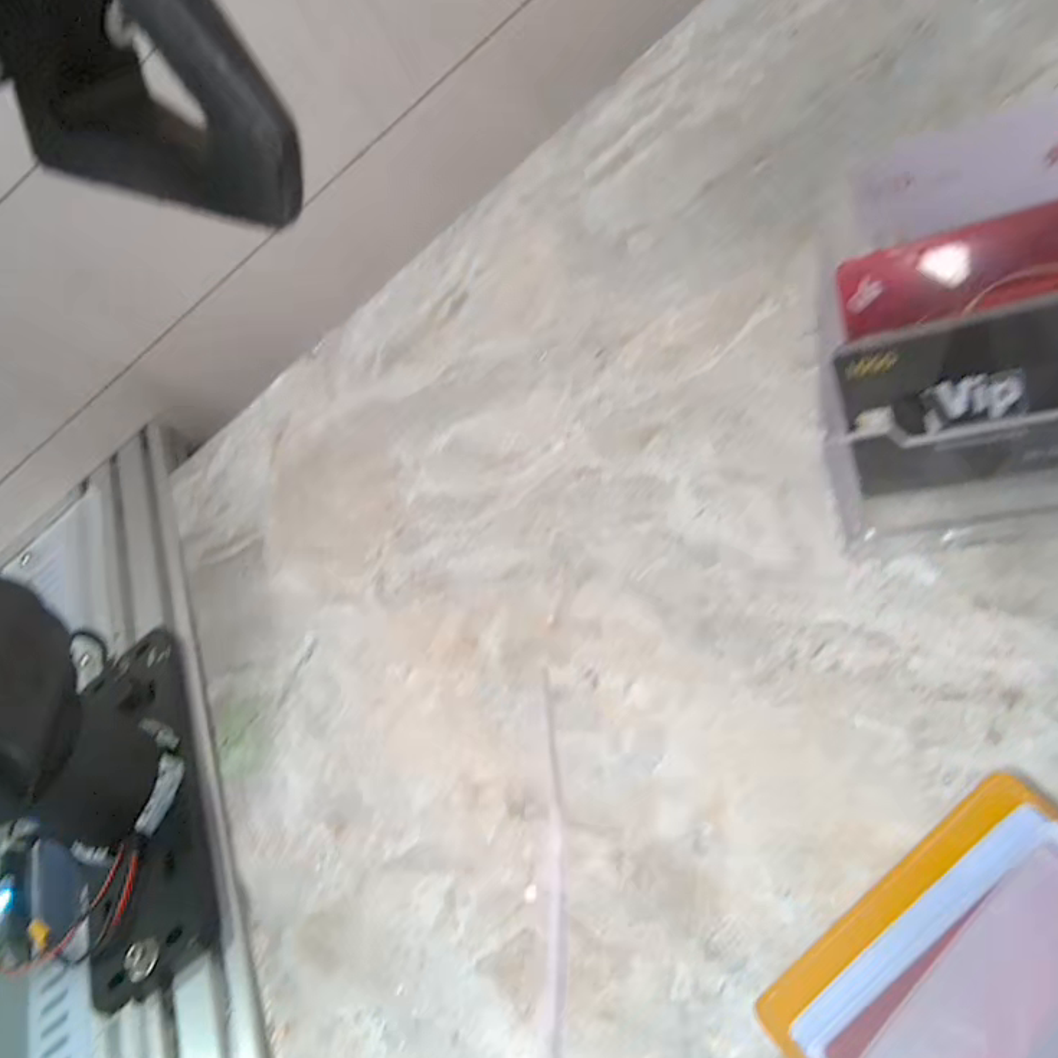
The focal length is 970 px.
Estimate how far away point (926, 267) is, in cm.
33.9
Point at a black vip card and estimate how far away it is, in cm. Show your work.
Location: (978, 399)
Edges: (972, 320), (1003, 474)
Apparent span = sqrt((1003 - 972)**2 + (474 - 320)**2) = 157 px
Real span ~ 5.2 cm
Depth = focal length * real span / apparent span = 970 * 5.2 / 157 = 32.1 cm
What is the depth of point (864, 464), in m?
0.36
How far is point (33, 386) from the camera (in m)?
0.68
